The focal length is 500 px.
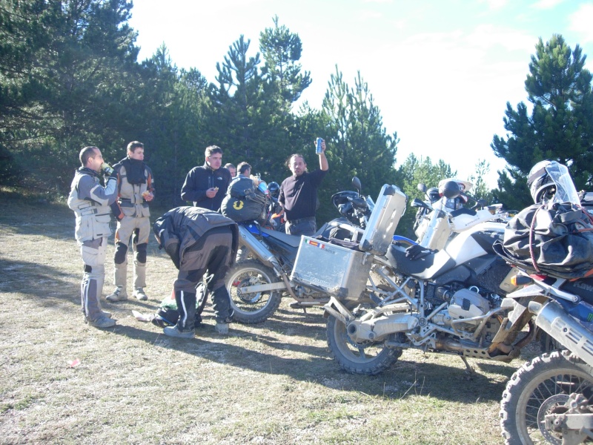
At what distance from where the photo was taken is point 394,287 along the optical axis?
13.0 ft

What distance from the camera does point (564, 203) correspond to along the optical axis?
8.90 feet

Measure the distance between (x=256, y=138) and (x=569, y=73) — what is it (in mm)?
9101

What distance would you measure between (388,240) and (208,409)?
1.91 metres

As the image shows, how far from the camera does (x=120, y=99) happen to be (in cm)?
1711

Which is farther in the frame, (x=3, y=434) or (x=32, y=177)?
(x=32, y=177)

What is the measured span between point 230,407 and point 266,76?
14.6m

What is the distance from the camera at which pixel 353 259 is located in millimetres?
3990

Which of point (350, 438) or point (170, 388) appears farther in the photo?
point (170, 388)

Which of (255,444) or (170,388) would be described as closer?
(255,444)

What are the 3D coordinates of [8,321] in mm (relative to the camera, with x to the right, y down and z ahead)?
(-3002, 1032, 5203)

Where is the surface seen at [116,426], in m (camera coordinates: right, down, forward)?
(-1.11, 1.26, 3.07)

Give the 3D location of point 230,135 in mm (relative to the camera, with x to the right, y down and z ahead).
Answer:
(-2140, -2841, 16281)

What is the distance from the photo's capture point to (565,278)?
2.67 metres

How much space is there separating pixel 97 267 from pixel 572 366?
170 inches

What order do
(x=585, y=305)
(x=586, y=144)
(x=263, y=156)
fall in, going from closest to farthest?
(x=585, y=305)
(x=586, y=144)
(x=263, y=156)

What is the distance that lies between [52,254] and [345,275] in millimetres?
7488

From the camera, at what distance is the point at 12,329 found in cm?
495

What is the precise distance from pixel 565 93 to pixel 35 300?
13.5 m

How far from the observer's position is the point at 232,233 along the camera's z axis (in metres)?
4.95

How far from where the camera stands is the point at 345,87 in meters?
13.8

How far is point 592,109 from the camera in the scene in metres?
12.8

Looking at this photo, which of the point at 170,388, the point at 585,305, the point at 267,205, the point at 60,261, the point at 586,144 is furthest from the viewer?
the point at 586,144
